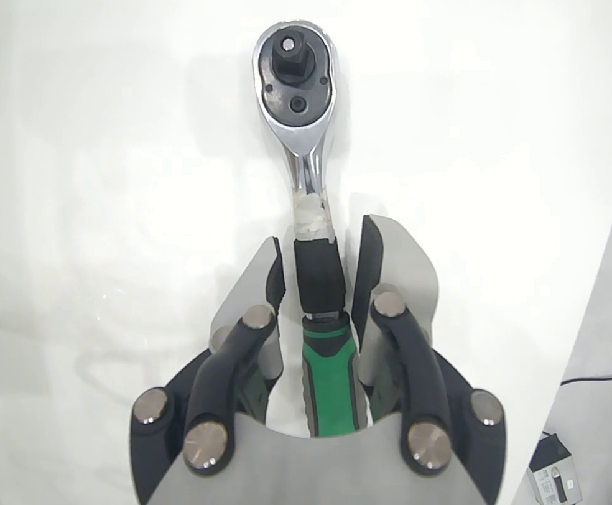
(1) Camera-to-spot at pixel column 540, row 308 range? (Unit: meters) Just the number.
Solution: 0.137
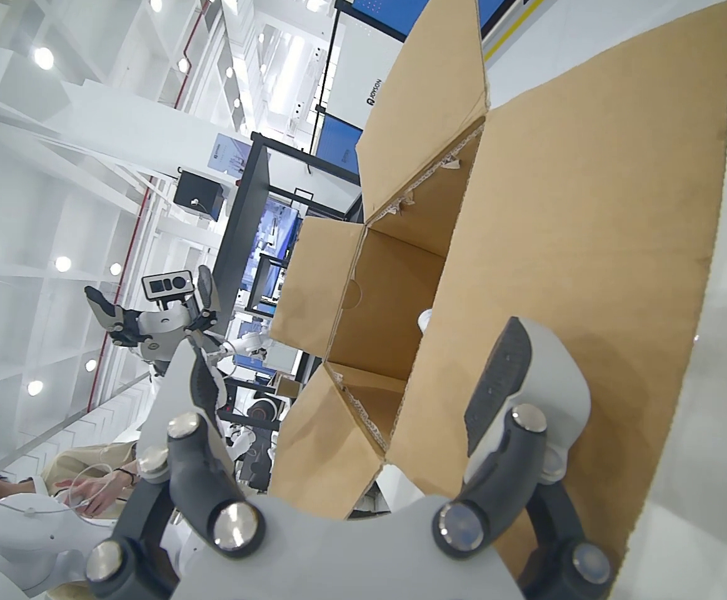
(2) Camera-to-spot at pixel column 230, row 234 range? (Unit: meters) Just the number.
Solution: 0.821
